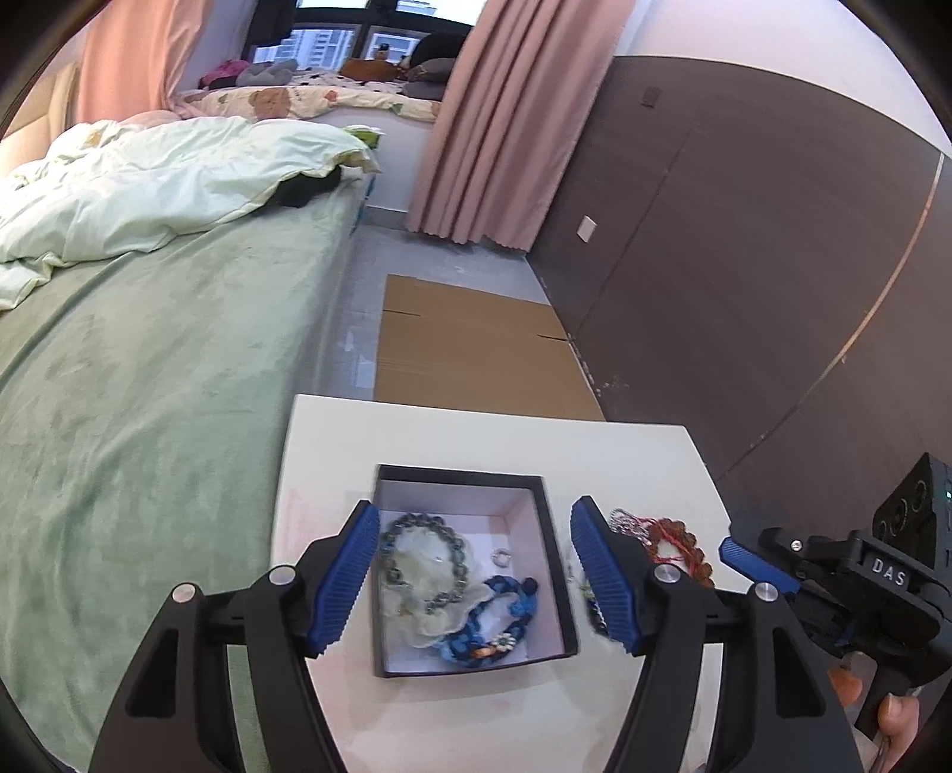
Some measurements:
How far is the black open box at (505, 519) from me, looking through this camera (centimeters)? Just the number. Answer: 26.6
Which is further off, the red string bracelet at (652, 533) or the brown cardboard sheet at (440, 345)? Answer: brown cardboard sheet
